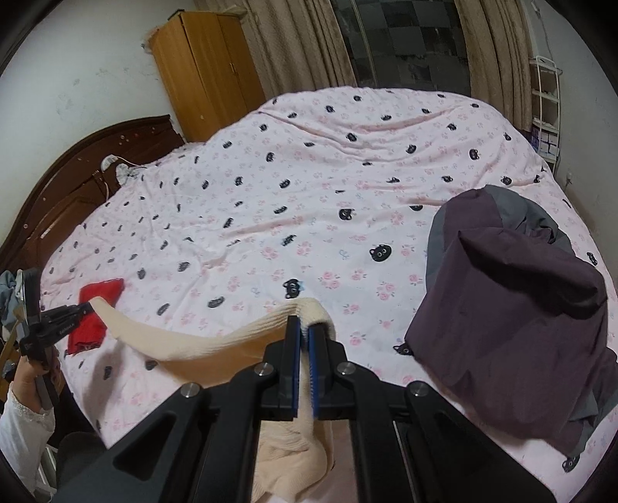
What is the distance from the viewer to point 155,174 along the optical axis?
865mm

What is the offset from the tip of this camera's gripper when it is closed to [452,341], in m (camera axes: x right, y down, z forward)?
(0.141, 0.040, 0.054)

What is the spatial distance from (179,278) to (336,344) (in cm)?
44.9

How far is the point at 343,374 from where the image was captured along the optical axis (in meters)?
0.076

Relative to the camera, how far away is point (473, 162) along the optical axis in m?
0.443

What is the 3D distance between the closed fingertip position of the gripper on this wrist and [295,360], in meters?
0.046

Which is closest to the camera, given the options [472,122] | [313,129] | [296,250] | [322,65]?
[296,250]

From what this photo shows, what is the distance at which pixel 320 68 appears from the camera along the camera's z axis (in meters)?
1.400

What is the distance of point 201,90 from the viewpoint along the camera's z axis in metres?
1.245

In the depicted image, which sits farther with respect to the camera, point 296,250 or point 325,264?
point 296,250

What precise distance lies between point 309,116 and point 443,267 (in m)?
0.651

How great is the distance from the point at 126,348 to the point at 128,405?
0.122 meters

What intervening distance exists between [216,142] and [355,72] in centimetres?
144.9

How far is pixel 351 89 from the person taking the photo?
2.122ft

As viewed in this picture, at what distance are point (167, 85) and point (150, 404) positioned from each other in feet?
6.796

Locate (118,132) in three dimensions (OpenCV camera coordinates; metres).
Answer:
(-1.264, -0.876, 1.091)

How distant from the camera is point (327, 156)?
643 millimetres

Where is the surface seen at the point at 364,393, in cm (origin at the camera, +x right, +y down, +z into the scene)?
(2.0, 4.2, 6.5)

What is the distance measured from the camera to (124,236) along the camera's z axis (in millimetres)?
774

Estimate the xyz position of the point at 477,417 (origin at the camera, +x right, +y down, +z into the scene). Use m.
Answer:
(0.176, 0.159, 0.150)

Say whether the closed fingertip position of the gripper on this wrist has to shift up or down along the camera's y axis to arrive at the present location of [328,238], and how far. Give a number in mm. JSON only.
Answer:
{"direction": "up", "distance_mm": 73}

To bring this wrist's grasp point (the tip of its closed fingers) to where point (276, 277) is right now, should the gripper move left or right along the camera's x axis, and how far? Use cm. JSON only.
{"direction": "left", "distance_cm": 4.2}

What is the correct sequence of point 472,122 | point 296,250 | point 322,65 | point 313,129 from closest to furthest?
point 296,250 < point 472,122 < point 313,129 < point 322,65

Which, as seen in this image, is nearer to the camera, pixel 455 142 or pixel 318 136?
pixel 455 142

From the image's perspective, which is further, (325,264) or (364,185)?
(364,185)

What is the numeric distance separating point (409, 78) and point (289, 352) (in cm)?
203.5

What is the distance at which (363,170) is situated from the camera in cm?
58.0
